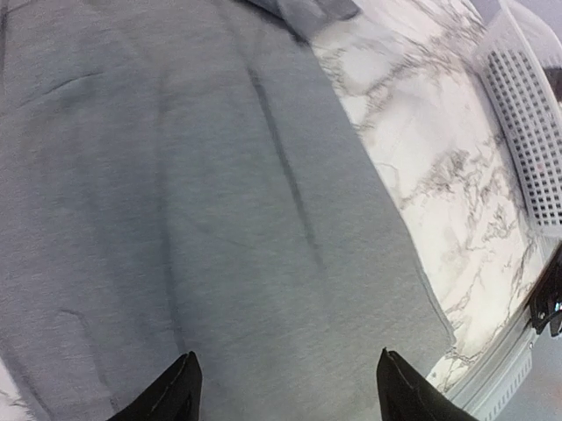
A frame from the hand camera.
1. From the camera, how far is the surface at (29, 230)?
151 millimeters
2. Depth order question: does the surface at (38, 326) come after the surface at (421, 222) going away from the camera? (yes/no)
no
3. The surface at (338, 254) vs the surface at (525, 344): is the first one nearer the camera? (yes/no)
yes
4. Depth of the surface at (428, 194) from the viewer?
259 millimeters
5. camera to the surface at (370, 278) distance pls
226 millimeters
